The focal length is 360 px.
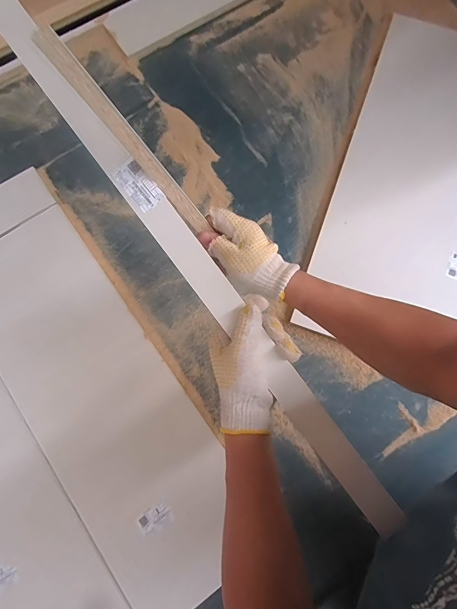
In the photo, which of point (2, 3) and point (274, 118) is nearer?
point (2, 3)

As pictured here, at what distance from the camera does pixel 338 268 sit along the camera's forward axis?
733 millimetres

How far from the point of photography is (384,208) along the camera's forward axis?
2.451 ft

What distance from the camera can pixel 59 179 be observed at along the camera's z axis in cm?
77.4

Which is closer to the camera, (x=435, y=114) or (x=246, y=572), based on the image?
(x=246, y=572)

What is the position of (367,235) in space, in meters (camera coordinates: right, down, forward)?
(0.283, -0.140, 0.735)

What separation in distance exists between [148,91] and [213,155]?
21.8 cm

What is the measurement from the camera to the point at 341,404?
2.196 feet

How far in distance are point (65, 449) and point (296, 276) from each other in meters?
0.50

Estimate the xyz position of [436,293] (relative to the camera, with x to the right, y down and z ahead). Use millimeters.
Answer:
(404, -21, 705)

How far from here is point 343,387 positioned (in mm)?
679

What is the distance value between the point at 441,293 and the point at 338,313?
1.240ft

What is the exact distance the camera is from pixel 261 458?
0.41m

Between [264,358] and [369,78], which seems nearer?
[264,358]

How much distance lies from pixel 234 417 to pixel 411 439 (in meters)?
0.42

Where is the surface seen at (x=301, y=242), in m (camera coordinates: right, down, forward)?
(0.149, -0.126, 0.741)

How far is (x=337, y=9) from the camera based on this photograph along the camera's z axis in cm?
87.6

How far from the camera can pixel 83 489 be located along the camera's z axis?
0.62 meters

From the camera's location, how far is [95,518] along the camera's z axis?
24.02 inches

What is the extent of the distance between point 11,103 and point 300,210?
2.272 ft

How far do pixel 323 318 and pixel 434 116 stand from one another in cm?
62.4

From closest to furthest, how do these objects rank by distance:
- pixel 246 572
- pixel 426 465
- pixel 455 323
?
1. pixel 246 572
2. pixel 455 323
3. pixel 426 465

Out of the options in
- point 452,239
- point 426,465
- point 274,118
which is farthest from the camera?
point 274,118
